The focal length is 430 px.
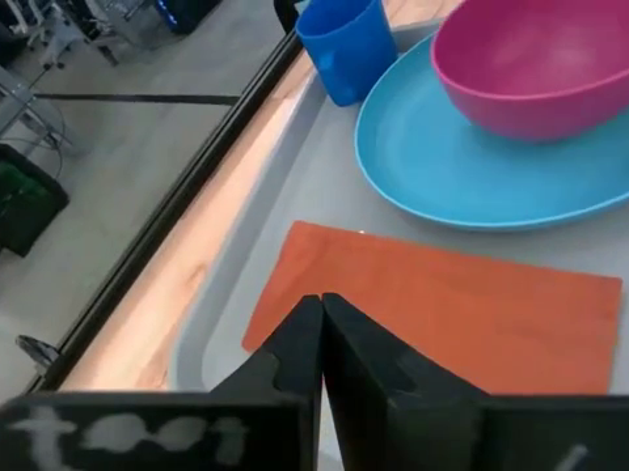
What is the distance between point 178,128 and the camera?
251.7cm

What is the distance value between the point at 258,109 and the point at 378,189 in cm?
27.4

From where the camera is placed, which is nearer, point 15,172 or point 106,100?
point 15,172

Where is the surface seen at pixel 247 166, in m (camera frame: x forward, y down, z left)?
(0.497, -0.081, 0.080)

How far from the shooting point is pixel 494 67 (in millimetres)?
358

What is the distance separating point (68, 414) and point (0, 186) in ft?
9.78

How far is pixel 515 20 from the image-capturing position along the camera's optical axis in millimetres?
356

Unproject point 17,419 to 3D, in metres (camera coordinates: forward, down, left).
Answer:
(0.033, 0.015, 0.024)

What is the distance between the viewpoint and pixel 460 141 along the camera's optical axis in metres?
0.38

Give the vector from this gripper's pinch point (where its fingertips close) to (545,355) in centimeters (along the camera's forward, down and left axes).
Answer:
(13.7, 4.8, -12.8)

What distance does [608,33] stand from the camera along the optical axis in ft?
1.06

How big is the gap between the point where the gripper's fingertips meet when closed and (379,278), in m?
0.21

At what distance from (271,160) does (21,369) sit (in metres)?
2.11

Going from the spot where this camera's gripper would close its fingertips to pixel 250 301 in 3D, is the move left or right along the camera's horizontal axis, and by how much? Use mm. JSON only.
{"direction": "left", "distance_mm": 61}

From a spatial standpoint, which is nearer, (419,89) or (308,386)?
(308,386)

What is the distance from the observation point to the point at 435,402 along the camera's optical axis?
57mm

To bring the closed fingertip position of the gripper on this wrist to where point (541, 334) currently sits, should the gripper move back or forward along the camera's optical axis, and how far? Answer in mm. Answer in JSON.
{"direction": "forward", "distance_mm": 144}

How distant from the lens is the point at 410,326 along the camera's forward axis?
28.7 centimetres

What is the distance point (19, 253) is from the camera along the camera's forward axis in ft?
8.07

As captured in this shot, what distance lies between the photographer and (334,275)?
1.087 ft

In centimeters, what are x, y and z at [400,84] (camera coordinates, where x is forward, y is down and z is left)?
(43.2, -15.1, -8.5)

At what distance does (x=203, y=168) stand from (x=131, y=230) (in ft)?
5.92

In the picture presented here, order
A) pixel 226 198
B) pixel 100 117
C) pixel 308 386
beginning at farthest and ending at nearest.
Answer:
pixel 100 117
pixel 226 198
pixel 308 386

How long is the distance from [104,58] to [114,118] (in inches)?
51.16

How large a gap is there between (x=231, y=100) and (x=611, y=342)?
2.44 metres

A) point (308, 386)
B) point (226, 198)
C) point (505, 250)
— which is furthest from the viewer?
point (226, 198)
